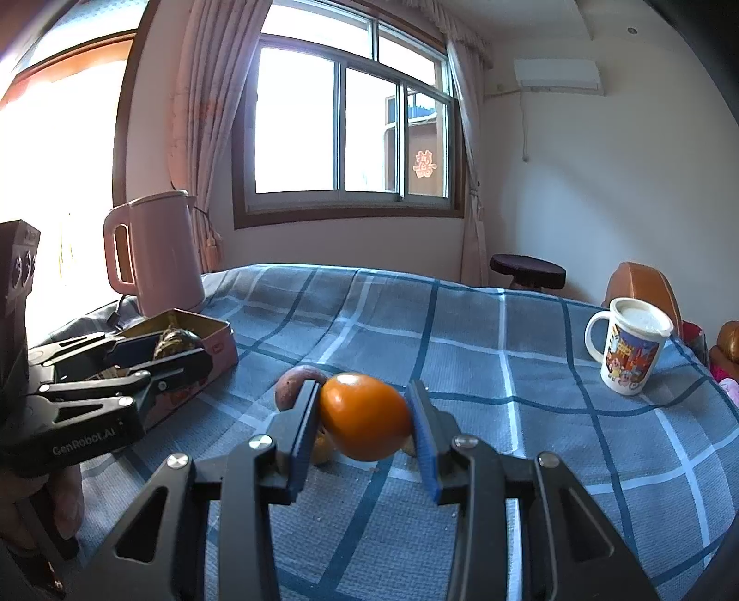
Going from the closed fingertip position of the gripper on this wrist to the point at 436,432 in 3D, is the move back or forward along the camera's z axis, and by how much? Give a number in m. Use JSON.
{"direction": "back", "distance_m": 0.047}

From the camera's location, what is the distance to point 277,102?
1100mm

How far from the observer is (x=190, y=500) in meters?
0.053

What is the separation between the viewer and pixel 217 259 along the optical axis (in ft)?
3.303

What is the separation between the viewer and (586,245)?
67.15 inches

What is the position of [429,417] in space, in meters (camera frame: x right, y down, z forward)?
(0.024, 0.035, 0.091)

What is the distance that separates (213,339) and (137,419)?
20.2 centimetres

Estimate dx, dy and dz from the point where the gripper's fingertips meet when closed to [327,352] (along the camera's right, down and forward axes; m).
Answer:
(-0.041, 0.007, 0.203)

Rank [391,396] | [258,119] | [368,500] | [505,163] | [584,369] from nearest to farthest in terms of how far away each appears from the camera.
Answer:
[391,396], [368,500], [584,369], [258,119], [505,163]

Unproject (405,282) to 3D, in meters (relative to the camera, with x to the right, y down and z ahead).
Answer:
(0.069, -0.052, 0.428)

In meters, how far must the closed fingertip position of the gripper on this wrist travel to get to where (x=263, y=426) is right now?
0.137

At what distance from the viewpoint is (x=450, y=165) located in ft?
6.679

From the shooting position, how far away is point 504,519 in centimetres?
4.6

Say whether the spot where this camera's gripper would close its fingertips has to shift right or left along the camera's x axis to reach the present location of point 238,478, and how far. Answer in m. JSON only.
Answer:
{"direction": "left", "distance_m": 0.033}

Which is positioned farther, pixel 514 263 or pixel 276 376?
pixel 514 263

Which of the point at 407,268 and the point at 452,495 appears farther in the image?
the point at 407,268

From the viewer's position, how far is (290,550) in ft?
0.396

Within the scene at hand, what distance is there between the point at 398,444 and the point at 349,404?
0.024 metres

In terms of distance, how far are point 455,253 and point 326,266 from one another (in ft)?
6.811

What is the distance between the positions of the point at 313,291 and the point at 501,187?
8.007 feet

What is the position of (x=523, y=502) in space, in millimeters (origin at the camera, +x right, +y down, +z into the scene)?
(49, 56, 60)

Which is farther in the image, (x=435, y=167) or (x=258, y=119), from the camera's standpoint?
(x=435, y=167)

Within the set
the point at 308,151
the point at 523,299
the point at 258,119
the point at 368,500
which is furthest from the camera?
the point at 308,151

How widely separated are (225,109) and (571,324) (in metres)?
1.263

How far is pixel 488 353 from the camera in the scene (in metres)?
0.331

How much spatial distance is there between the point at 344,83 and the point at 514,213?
5.850 feet

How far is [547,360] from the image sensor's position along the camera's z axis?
0.307m
